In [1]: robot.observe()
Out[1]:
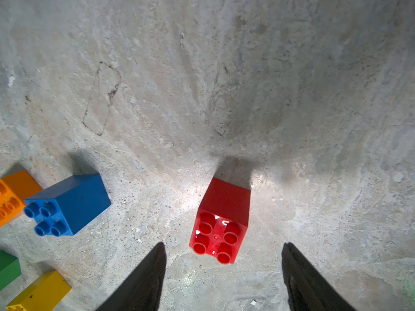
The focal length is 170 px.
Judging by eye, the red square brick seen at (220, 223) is 11 cm from the camera.
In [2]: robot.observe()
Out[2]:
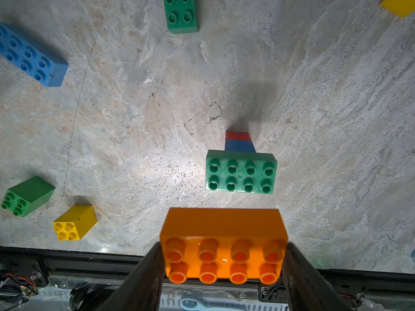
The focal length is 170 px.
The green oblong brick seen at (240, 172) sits 16 cm from the camera.
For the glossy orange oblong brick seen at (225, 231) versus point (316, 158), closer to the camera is the glossy orange oblong brick seen at (225, 231).
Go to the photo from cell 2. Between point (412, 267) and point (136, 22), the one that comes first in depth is point (136, 22).
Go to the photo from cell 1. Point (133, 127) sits 15 cm from the camera.
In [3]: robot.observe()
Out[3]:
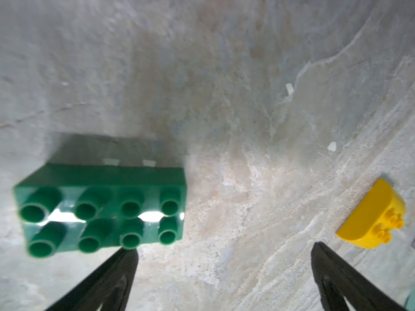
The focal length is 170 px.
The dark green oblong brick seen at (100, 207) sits 8 cm from the camera.
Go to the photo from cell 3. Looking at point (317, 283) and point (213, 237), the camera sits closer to point (317, 283).
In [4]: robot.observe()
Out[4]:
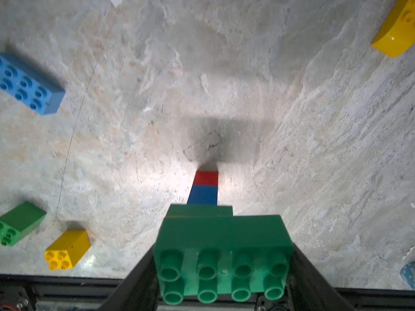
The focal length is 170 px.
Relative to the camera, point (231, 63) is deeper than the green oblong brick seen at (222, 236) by 13 cm.
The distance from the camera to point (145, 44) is 21 cm.
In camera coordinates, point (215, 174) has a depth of 25 cm.
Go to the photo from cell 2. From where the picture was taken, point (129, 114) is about 25 cm away.
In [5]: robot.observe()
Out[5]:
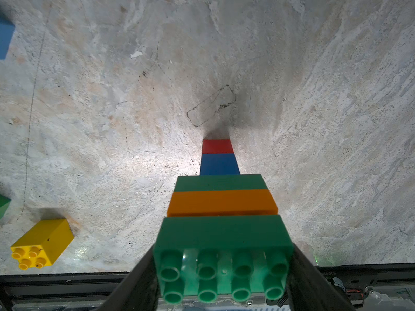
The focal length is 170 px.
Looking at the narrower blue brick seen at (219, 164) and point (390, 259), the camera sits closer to the narrower blue brick seen at (219, 164).
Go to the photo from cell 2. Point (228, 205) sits 28 cm from the camera.
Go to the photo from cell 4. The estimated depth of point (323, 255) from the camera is 29 cm.
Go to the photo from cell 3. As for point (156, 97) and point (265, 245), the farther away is point (265, 245).
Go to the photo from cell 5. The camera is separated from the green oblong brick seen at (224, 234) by 8 cm.
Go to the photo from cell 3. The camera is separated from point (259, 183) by 12 cm.
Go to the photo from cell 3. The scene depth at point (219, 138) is 10 cm.
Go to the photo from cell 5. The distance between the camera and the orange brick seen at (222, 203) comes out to 10 cm.
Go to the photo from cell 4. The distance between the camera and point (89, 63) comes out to 22 cm.
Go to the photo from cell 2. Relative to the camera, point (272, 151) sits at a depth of 25 cm.
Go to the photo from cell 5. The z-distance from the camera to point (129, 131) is 20 cm.
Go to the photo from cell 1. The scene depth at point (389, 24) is 8 cm.
